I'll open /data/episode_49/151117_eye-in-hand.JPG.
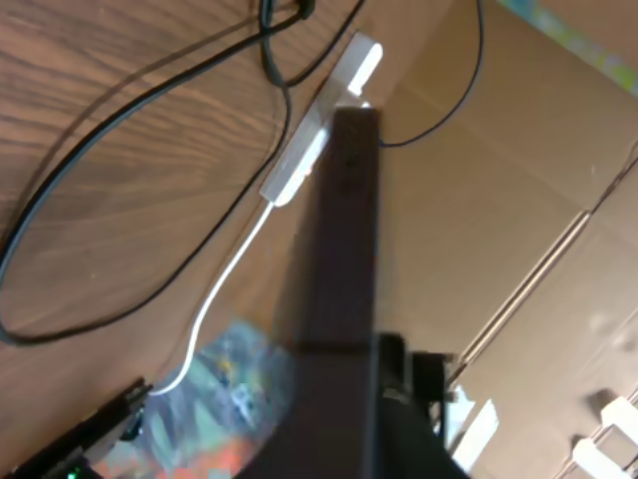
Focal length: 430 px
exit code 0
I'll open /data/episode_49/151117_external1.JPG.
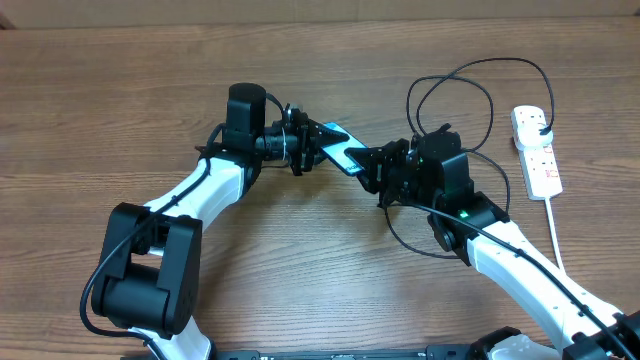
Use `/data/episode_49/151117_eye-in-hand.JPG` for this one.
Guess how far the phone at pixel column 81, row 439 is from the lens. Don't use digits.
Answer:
Four hundred fifty-one millimetres.
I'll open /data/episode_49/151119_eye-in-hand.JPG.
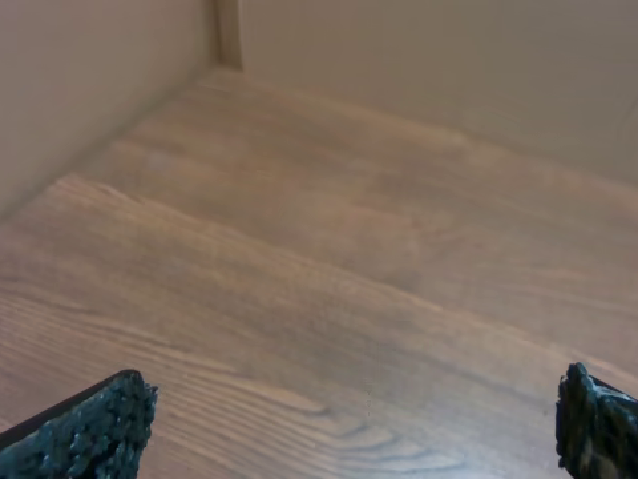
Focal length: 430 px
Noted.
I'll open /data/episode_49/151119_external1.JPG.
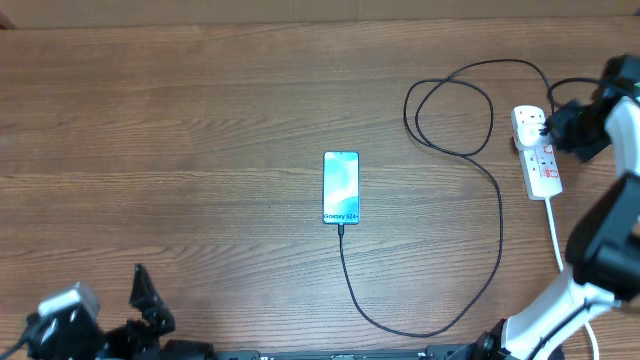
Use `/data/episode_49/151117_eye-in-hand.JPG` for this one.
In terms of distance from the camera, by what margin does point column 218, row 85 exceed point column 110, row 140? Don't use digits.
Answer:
Fifty-two millimetres.
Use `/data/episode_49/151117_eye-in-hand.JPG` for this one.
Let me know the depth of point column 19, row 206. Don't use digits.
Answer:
Two hundred eight millimetres.
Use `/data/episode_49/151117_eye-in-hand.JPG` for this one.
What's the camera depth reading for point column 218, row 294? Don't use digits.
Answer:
Six hundred thirty-four millimetres.
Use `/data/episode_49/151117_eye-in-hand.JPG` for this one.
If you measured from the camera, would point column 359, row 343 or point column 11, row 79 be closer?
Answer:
Point column 359, row 343.
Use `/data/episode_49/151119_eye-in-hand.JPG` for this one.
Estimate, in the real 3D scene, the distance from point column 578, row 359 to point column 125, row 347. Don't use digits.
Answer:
Four hundred eighty-four millimetres.
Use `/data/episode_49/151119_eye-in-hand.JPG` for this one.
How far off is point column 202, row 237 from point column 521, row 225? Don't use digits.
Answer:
Four hundred thirty-six millimetres.
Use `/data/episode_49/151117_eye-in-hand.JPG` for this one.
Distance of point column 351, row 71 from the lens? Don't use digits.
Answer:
Four hundred forty-five millimetres.
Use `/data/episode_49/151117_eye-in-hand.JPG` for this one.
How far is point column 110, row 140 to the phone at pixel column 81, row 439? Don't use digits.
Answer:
Three hundred fifty-seven millimetres.
